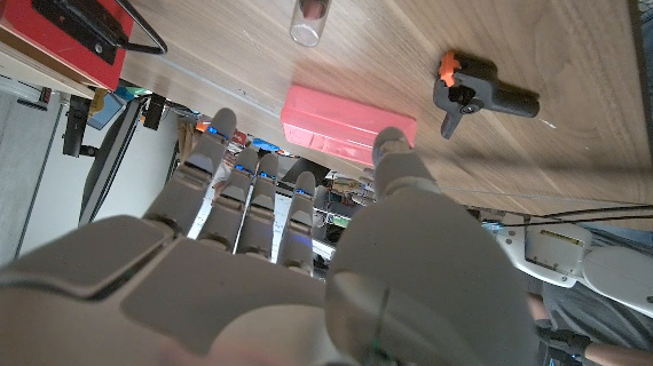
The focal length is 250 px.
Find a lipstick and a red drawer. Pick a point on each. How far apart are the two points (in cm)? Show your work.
Lipstick: pixel (309, 13), depth ≈ 14.0 cm
Red drawer: pixel (38, 26), depth ≈ 21.9 cm
Gap in the image plane ≈ 23.5 cm
Depth gap = 21.9 − 14.0 = 7.9 cm
Straight-line distance = √(gap in the image plane² + depth gap²) = √(23.5² + 7.9²) = 24.8 cm
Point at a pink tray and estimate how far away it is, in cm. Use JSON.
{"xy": [338, 125], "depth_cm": 37.2}
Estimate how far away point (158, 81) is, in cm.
55.0
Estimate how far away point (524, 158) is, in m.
0.400
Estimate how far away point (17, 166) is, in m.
1.430
